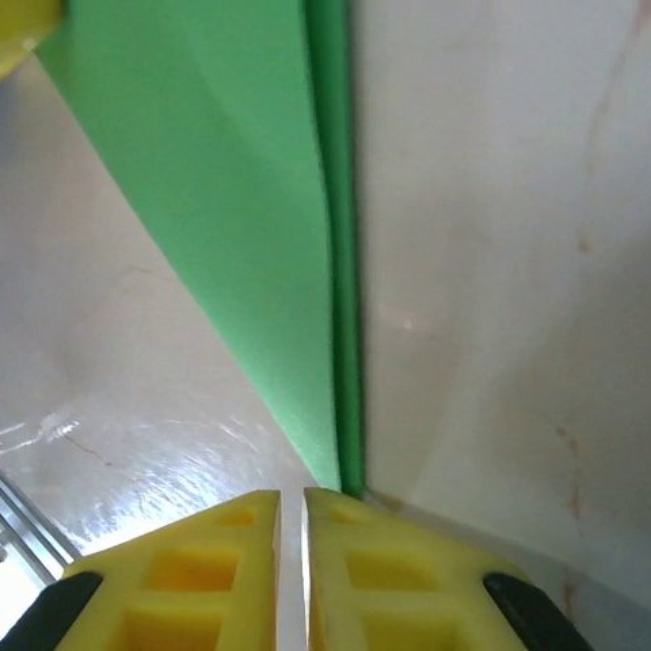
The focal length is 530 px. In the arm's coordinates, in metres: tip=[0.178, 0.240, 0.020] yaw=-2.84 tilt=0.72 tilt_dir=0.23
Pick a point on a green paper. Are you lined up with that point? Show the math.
Green paper: pixel (189, 94)
Where the gripper would land if it went straight down: (324, 489)
Error right in the picture ≈ -0.032 m
Error up in the picture ≈ 0.069 m
Picture right, in the arm's axes = (cos(yaw), sin(yaw)) = (cos(-2.84), sin(-2.84)) = (-0.955, -0.297)
Picture up, in the arm's axes = (-sin(yaw), cos(yaw)) = (0.297, -0.955)
Move = error right × picture right + error up × picture up = -0.032 × (-0.955, -0.297) + 0.069 × (0.297, -0.955) = (0.051, -0.056) m
Goal = tip + move = (0.178, 0.240) + (0.051, -0.056) = (0.229, 0.184) m
Distance to move = √(0.051² + (-0.056)²) = 0.076 m
Lined up (within 0.02 m)? 0.076 ≥ 0.02, so no
